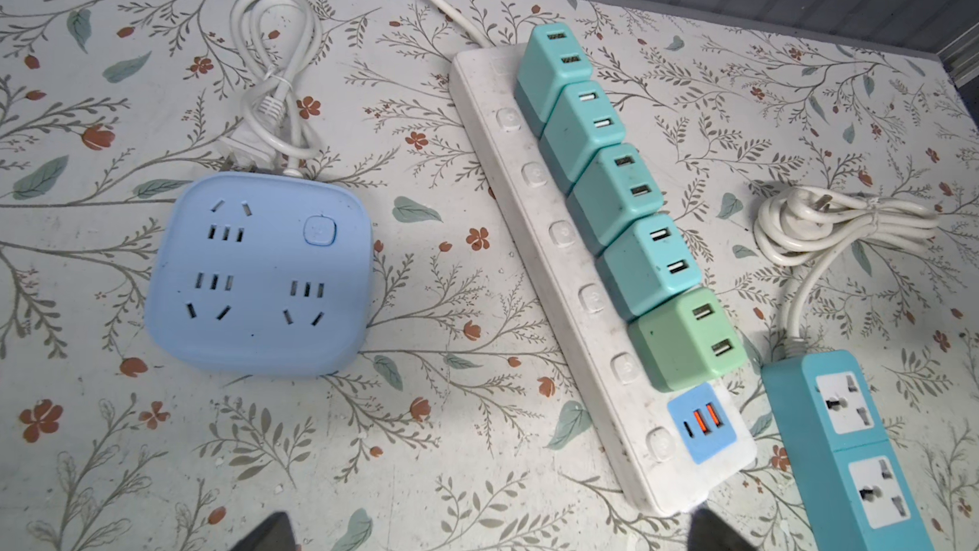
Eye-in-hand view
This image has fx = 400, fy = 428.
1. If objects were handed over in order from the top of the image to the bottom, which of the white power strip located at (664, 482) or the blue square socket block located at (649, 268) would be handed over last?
the white power strip
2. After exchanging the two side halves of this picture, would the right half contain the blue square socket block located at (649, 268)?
no
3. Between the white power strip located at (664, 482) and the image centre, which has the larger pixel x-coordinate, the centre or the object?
the object
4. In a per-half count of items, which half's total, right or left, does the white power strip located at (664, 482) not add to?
left
